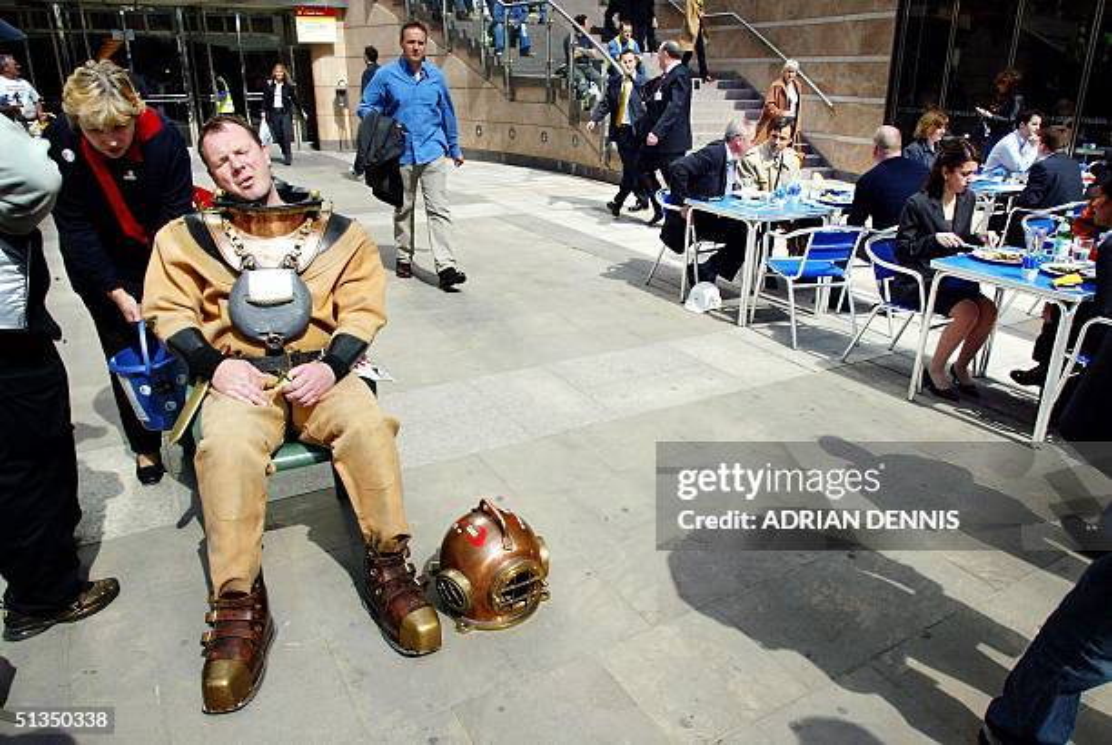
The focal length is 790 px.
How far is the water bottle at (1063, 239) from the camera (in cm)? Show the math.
Endpoints: (1062, 222), (1061, 260)
Physical span ≈ 21.8 cm
Apparent span = √((1062 - 1061)² + (260 - 222)²) = 38 px
Depth = focal length × physical span / apparent span = 790 × 21.8 / 38 = 453.2 cm
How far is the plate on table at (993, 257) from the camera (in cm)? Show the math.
Endpoints: (970, 252), (1023, 258)
Physical span ≈ 30.9 cm
Apparent span = √((1023 - 970)² + (258 - 252)²) = 53 px
Depth = focal length × physical span / apparent span = 790 × 30.9 / 53 = 460.6 cm
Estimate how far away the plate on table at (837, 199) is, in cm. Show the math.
Endpoints: (819, 195), (852, 200)
Physical span ≈ 29.9 cm
Apparent span = √((852 - 819)² + (200 - 195)²) = 33 px
Depth = focal length × physical span / apparent span = 790 × 29.9 / 33 = 715.8 cm
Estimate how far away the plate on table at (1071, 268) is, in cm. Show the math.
Endpoints: (1040, 268), (1095, 271)
Physical span ≈ 30.1 cm
Apparent span = √((1095 - 1040)² + (271 - 268)²) = 55 px
Depth = focal length × physical span / apparent span = 790 × 30.1 / 55 = 432.3 cm
